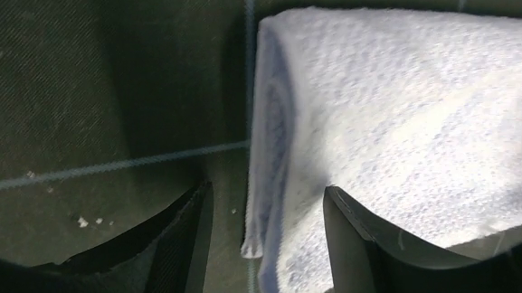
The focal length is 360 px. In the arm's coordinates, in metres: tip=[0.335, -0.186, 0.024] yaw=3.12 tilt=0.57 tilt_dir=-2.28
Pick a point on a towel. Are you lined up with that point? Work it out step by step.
Towel: pixel (421, 112)
Spot straight below the gripper: (267, 190)
Gap right in the image: about 0.072 m
Gap up in the image: about 0.026 m
Image right, in the arm's axes = (cos(yaw), sin(yaw)) = (cos(3.12), sin(3.12)) = (-1.000, 0.022)
Image up, in the arm's axes = (-sin(yaw), cos(yaw)) = (-0.022, -1.000)
Move = gap right * image right + gap up * image up = 0.072 * (-1.000, 0.022) + 0.026 * (-0.022, -1.000) = (-0.073, -0.024) m
Goal = tip + move = (0.335, -0.186) + (-0.073, -0.024) = (0.262, -0.210) m
Distance to move = sqrt((-0.073)^2 + (-0.024)^2) = 0.077 m
Lined up (within 0.02 m)? 0.077 >= 0.02, so no
